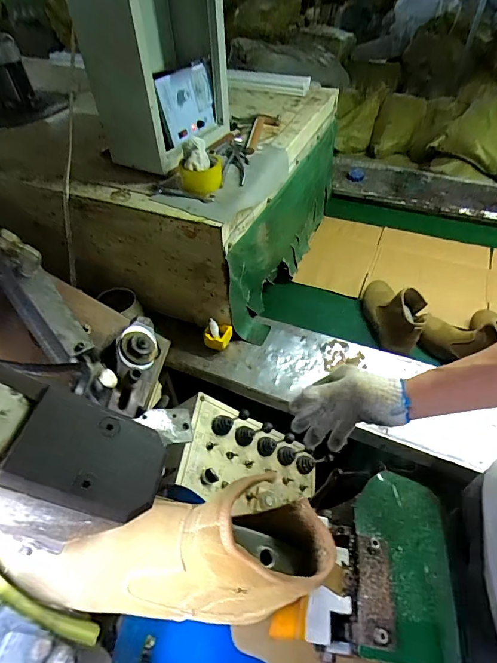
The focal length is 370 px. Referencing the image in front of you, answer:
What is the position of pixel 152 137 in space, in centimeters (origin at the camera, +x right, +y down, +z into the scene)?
(-21.4, -43.0, 82.4)

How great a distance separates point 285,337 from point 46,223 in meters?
0.69

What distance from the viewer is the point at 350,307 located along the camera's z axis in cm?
113.7

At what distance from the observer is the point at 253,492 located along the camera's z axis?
73.1cm

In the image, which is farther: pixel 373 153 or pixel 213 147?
pixel 373 153

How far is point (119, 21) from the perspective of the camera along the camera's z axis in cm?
64.0

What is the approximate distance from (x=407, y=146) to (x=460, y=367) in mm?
2136

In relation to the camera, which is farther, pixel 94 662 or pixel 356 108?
pixel 356 108

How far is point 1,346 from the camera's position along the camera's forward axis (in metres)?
0.35

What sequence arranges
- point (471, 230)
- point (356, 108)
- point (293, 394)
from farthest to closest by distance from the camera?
point (356, 108) → point (471, 230) → point (293, 394)

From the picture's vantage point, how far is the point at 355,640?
1.072ft

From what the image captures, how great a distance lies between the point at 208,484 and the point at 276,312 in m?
0.59

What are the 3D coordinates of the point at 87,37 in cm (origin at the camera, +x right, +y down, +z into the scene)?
(-29.7, -54.3, 68.5)

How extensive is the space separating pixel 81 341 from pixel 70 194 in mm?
651

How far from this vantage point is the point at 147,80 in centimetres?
74.6

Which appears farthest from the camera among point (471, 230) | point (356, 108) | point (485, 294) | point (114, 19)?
point (356, 108)

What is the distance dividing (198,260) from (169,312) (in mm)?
245

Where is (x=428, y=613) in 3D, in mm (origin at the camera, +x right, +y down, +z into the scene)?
(170, 267, 352)

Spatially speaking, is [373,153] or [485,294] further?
[373,153]

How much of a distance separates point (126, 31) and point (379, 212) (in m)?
1.07

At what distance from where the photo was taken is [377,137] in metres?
2.17

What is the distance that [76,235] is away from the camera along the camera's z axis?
937 millimetres

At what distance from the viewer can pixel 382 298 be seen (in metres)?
1.12
